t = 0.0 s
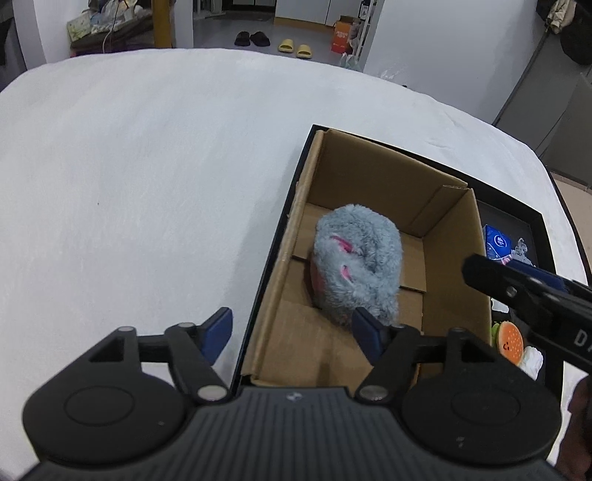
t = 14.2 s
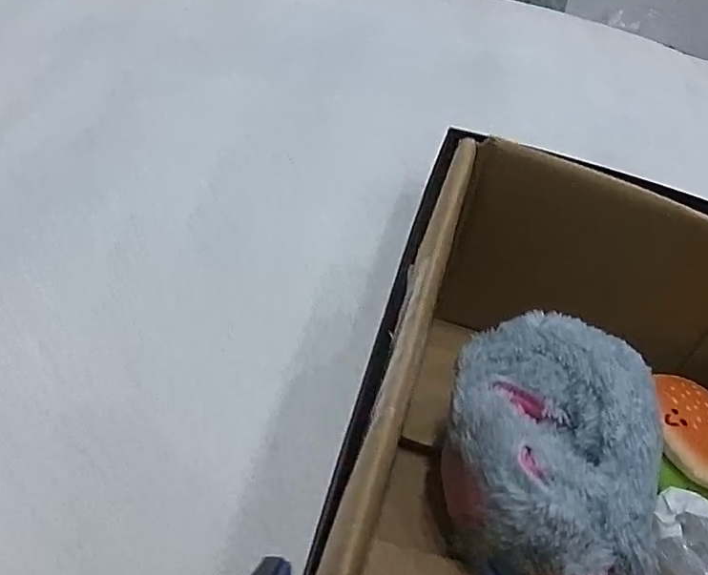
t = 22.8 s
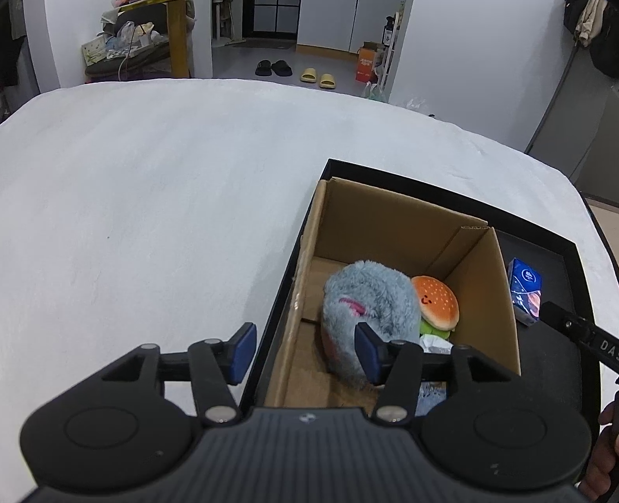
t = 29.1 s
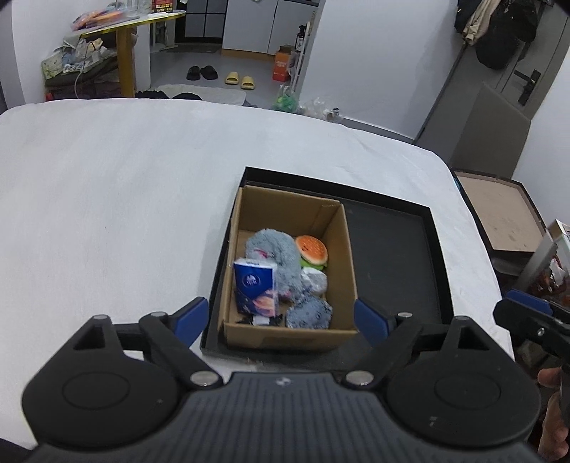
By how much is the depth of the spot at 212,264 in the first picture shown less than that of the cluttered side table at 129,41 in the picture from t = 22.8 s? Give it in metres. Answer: 0.654 m
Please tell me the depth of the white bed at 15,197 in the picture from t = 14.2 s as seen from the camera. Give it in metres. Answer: 0.356 m
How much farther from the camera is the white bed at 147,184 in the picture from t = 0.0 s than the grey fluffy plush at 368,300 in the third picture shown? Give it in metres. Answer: 0.093 m
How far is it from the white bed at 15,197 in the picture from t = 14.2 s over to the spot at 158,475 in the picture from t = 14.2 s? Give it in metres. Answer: 0.196 m
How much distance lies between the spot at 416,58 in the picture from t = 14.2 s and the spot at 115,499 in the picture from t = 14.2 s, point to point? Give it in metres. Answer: 0.390 m
